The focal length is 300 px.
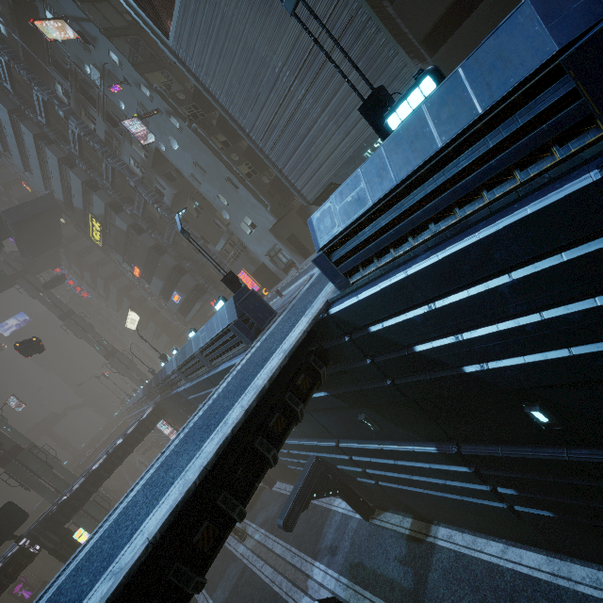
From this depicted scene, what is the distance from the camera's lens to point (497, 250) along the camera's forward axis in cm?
498

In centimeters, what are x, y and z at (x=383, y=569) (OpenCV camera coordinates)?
(391, 1272, 1430)

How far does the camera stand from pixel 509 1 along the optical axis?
1232 centimetres

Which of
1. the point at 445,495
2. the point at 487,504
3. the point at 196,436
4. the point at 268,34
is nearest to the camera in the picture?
the point at 196,436

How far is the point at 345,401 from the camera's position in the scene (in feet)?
35.8

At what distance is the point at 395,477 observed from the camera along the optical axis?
12844 millimetres

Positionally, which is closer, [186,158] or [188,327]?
[186,158]

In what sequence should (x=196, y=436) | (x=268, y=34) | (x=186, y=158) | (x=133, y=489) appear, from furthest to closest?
(x=186, y=158) > (x=268, y=34) > (x=133, y=489) > (x=196, y=436)

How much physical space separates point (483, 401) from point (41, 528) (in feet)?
118

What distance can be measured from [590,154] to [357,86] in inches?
521

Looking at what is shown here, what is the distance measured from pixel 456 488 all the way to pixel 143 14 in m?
28.4

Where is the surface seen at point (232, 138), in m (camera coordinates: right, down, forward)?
(-5.39, -12.64, 23.45)

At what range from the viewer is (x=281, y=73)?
15672 mm

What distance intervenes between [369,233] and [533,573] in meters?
13.4

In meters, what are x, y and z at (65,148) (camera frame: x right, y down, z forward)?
(-23.36, -15.16, 29.84)

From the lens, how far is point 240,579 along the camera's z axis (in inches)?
816

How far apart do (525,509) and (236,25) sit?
77.9 ft

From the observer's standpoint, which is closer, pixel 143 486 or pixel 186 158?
pixel 143 486

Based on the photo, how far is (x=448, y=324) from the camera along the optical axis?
6.42 metres

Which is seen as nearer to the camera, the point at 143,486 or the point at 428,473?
the point at 143,486

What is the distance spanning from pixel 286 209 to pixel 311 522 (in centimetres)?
2320

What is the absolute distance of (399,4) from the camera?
45.9ft

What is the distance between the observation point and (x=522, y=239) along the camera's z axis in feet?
15.4
